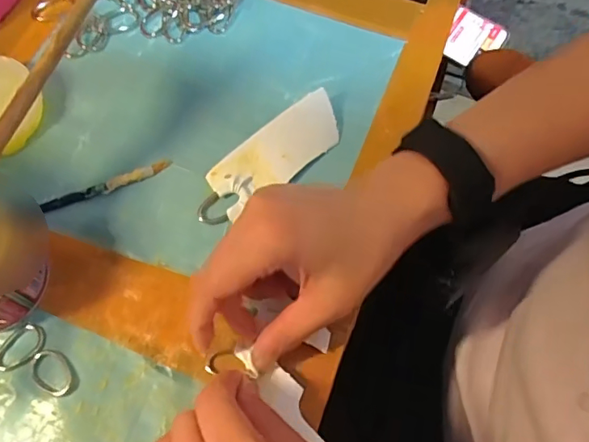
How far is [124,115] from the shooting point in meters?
0.356

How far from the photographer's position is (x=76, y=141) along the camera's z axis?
1.142ft

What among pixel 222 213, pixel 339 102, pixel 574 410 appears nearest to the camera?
pixel 574 410

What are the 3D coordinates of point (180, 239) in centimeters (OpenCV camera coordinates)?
(-7.1, 1.2, 32.6)

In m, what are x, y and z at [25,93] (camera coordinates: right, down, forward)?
(-0.141, -0.067, 0.272)

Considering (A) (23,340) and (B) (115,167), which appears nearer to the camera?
(A) (23,340)

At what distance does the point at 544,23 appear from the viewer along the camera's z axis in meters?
1.152

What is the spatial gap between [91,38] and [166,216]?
161 mm

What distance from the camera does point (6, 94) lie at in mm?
340

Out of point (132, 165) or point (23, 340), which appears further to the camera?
point (132, 165)

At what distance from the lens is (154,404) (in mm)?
290

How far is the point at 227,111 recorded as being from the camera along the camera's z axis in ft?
1.197

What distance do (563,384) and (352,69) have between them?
0.244 m

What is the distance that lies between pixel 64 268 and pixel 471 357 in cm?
28.1

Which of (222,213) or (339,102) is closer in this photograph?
(222,213)

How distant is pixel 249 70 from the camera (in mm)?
381

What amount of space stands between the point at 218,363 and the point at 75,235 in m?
0.118

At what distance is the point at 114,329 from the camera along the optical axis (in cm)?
30.2

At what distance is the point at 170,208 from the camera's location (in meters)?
0.333

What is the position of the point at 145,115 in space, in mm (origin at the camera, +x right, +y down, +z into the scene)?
(-102, -72, 358)

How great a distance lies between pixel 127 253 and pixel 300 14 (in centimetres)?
22.4

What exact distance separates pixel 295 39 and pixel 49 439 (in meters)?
0.306

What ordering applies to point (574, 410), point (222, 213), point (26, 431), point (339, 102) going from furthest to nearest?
point (339, 102) → point (222, 213) → point (26, 431) → point (574, 410)
